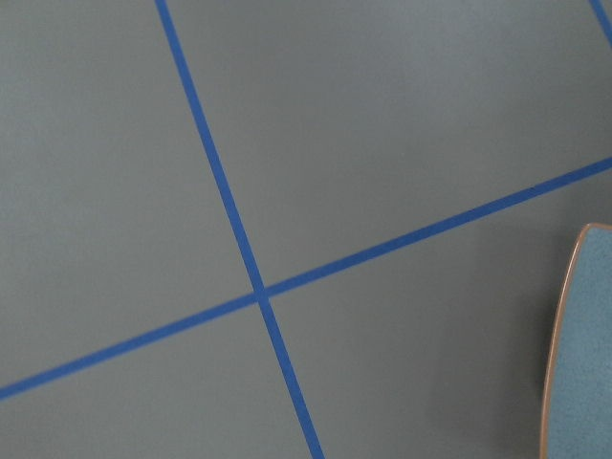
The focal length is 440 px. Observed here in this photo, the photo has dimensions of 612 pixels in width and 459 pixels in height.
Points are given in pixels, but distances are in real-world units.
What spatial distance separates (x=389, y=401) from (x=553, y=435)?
0.13 meters

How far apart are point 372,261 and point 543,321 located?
16.1 centimetres

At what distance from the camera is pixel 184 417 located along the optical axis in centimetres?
38.8

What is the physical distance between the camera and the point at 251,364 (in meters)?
0.39

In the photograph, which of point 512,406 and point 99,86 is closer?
point 512,406

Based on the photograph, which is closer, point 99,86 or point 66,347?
point 66,347

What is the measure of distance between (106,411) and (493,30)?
19.93 inches

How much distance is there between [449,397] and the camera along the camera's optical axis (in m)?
0.39

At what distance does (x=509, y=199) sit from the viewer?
41.1cm

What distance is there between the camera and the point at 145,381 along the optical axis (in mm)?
392

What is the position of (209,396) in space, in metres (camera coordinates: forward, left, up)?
(0.390, 0.084, -0.145)

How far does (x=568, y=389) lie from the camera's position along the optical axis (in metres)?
0.33

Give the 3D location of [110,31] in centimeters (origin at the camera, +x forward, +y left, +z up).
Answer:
(43.6, 19.3, 19.7)

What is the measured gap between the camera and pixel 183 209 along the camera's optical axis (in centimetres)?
41.2

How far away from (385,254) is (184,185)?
0.20m

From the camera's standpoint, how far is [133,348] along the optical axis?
0.40 m

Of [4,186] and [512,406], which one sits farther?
[4,186]

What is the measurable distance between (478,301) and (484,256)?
41 millimetres

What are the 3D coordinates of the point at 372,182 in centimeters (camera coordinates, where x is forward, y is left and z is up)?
(41.4, -6.2, 4.6)

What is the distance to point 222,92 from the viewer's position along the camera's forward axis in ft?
1.40

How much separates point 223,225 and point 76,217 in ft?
0.45
